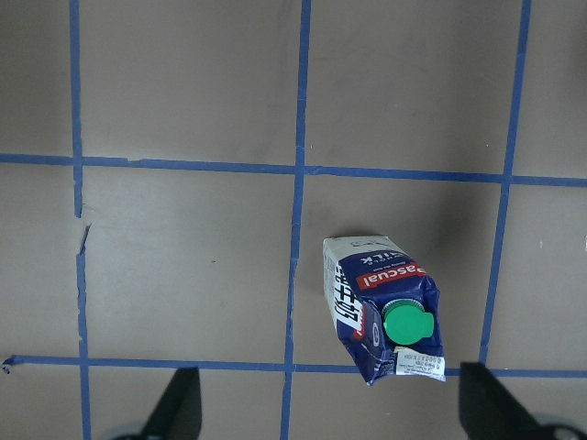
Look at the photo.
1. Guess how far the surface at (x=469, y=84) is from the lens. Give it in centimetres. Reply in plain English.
The range from the camera to the surface at (x=469, y=84) is 46.9 cm.
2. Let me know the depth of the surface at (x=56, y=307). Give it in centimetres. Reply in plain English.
From the viewpoint of this photo, the surface at (x=56, y=307) is 49.5 cm away.
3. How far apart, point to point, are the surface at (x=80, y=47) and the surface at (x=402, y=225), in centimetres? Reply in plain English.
The 3D distance between the surface at (x=80, y=47) and the surface at (x=402, y=225) comes to 40.1 cm.
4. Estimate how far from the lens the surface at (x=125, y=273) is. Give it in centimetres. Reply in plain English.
The surface at (x=125, y=273) has a depth from the camera of 49.1 cm.
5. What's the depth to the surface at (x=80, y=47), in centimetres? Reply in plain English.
The camera sees the surface at (x=80, y=47) at a depth of 44.8 cm.
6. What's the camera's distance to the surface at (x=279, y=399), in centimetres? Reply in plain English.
The surface at (x=279, y=399) has a depth from the camera of 52.5 cm.
